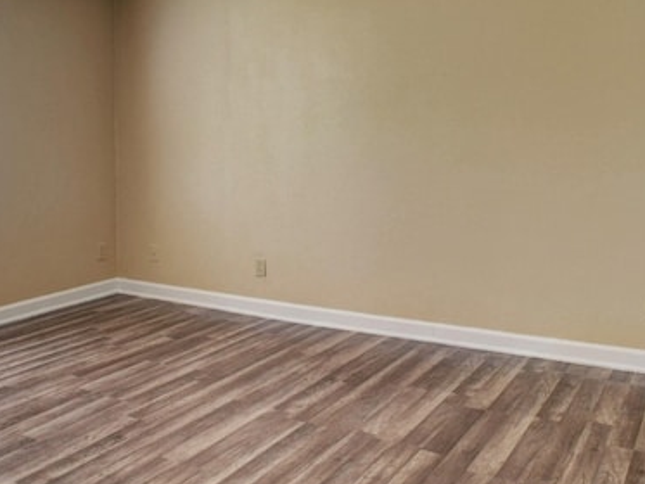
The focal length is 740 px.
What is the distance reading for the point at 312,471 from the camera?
2.95m

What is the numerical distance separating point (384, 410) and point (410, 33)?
2297mm

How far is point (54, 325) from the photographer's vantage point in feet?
16.4

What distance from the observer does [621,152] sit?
4.00m

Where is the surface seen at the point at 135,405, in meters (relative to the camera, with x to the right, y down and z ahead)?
(-0.90, 0.78, 3.62)

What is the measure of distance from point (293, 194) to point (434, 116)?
1.15 m

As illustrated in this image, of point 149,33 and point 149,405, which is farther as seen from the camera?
point 149,33

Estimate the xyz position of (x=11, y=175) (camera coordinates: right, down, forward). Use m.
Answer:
(-2.10, -0.45, 5.00)

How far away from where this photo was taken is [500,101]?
14.1 ft

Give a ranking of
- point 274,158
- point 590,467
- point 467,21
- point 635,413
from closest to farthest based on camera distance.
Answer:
point 590,467, point 635,413, point 467,21, point 274,158

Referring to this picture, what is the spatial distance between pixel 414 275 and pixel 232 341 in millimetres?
1207

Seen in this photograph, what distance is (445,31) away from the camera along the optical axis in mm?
4409

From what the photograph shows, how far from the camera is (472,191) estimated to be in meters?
4.45

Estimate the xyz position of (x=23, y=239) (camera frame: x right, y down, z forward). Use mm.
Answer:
(-2059, -21, 5126)

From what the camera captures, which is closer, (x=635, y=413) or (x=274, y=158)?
(x=635, y=413)

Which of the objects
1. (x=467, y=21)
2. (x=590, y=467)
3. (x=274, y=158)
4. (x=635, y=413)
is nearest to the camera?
(x=590, y=467)

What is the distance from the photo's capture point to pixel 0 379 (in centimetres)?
396

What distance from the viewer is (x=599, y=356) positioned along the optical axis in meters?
4.18

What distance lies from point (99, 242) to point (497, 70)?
10.8 ft

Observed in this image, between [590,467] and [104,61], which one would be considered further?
[104,61]

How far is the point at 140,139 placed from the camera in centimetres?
571

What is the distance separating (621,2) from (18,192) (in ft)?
13.0

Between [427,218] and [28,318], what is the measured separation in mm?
2802
